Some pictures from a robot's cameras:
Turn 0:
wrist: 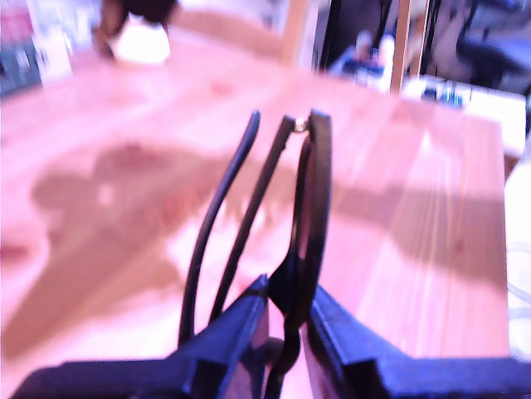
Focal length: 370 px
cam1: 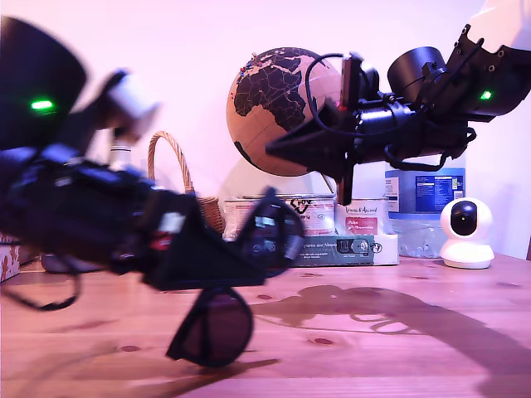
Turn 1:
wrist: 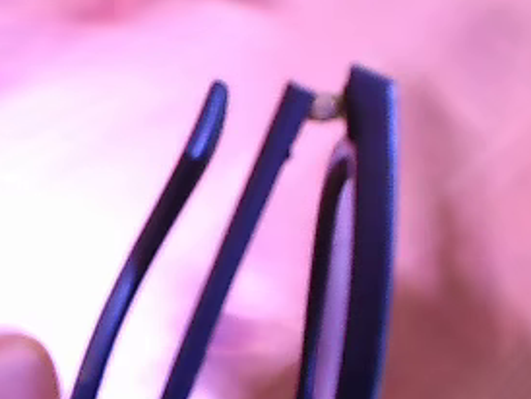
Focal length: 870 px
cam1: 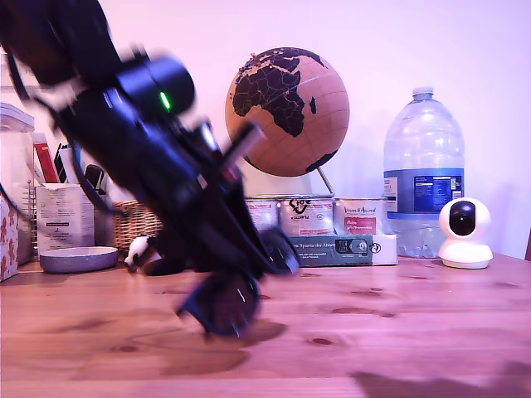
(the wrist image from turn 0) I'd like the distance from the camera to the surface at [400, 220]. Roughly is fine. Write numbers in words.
Twenty-five centimetres
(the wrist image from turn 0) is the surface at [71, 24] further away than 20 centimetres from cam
Yes
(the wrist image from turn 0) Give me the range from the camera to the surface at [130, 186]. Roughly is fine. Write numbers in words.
Twenty-five centimetres
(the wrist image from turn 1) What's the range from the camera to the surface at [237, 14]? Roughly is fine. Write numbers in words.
Twenty-two centimetres
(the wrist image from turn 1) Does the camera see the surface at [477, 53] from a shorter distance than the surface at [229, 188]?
No
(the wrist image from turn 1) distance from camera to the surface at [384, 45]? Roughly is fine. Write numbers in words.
Twenty-five centimetres
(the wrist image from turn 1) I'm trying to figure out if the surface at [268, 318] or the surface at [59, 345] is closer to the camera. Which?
The surface at [59, 345]
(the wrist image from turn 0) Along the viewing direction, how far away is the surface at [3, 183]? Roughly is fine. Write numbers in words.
Twenty-four centimetres
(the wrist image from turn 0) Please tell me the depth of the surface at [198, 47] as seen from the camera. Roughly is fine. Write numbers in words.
Forty-four centimetres
